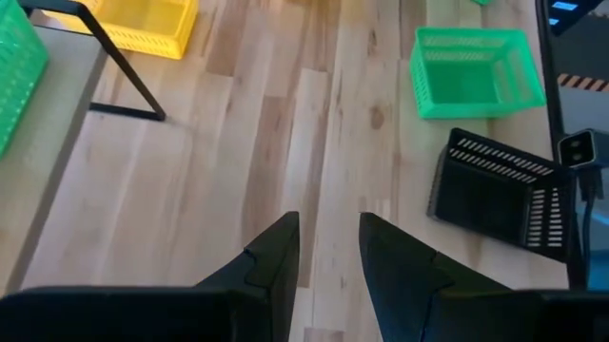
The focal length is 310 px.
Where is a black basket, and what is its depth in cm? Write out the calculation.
Position in the image: (501, 190)
Opposite edges: (492, 237), (522, 151)
Size in the image = sqrt((522 - 492)^2 + (237 - 151)^2) = 91 px
Real size: about 10.8 cm
Distance from the camera = focal length * real size / size in the image = 310 * 10.8 / 91 = 36.8 cm
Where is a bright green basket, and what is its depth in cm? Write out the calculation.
Position in the image: (472, 63)
Opposite edges: (477, 28), (477, 117)
Size in the image = 117 - 28 = 89 px
Real size: about 11.9 cm
Distance from the camera = focal length * real size / size in the image = 310 * 11.9 / 89 = 41.4 cm
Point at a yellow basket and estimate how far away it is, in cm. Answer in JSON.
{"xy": [150, 20], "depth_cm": 42.1}
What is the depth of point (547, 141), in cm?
43.4
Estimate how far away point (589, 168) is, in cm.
38.0
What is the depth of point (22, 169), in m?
0.206
